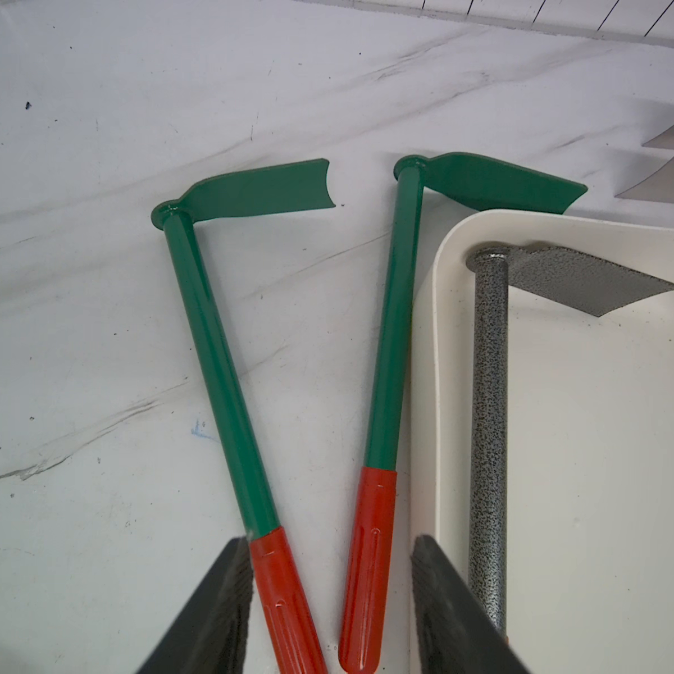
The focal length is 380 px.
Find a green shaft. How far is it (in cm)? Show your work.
Position in the image: (206, 328)
Opposite edges: (174, 212), (264, 535)
Apparent size = sqrt((264 - 174)^2 + (535 - 212)^2) = 335 px
Actual size ≈ 21.9 cm
Depth = focal length * actual size / apparent size = 380 * 21.9 / 335 = 24.8 cm
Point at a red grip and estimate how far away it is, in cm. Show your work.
Position in the image: (289, 621)
Opposite edges: (264, 611), (305, 599)
Apparent size = sqrt((305 - 264)^2 + (611 - 599)^2) = 43 px
Actual size ≈ 2.5 cm
Depth = focal length * actual size / apparent size = 380 * 2.5 / 43 = 22.1 cm
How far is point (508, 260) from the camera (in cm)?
26.8
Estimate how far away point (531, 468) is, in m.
0.271
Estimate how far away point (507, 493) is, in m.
0.242
